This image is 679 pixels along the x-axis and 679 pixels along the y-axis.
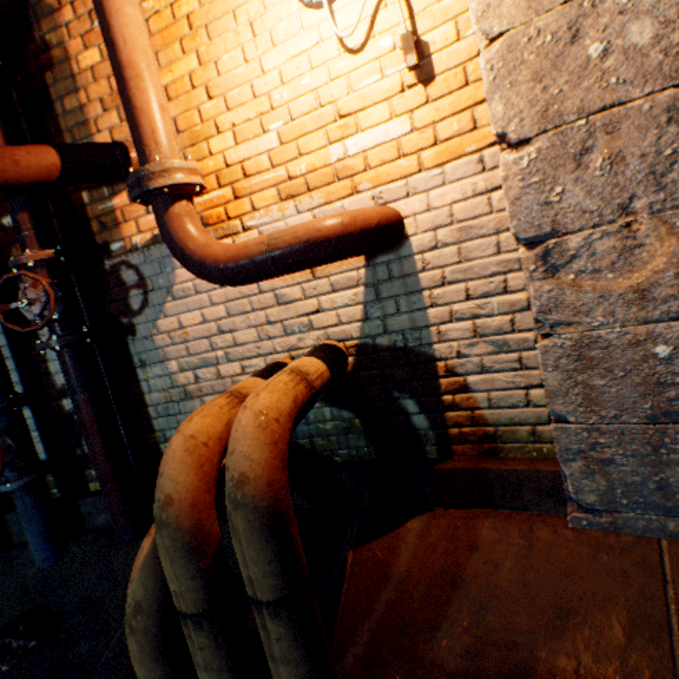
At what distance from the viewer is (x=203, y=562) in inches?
59.0

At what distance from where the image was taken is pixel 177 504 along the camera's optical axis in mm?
1491

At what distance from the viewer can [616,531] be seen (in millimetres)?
1921

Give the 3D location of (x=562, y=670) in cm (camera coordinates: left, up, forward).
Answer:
(-79, -119, 164)

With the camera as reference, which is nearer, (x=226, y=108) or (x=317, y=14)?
(x=317, y=14)

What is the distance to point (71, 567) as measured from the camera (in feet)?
9.12

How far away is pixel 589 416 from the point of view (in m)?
1.86

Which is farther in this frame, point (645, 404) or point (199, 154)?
point (199, 154)

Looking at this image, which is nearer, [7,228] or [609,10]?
[609,10]

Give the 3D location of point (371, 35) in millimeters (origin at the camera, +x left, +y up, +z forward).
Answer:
(-138, 1411, 2078)

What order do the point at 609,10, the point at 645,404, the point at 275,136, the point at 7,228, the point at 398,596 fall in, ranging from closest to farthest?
1. the point at 609,10
2. the point at 645,404
3. the point at 398,596
4. the point at 275,136
5. the point at 7,228

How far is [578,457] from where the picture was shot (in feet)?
6.31

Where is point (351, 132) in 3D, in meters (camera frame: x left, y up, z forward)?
(-0.05, 1.03, 2.21)

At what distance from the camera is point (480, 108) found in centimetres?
195

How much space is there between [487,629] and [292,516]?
1.03 metres

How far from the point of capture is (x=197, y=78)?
2425 mm

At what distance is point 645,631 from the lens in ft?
5.42

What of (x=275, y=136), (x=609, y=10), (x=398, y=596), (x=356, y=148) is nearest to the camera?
(x=609, y=10)

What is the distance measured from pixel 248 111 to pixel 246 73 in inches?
7.2

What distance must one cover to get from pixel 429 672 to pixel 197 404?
6.28ft

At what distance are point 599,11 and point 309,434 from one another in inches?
89.9

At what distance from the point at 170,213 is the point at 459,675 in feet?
7.78

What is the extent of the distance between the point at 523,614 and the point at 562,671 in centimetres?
22
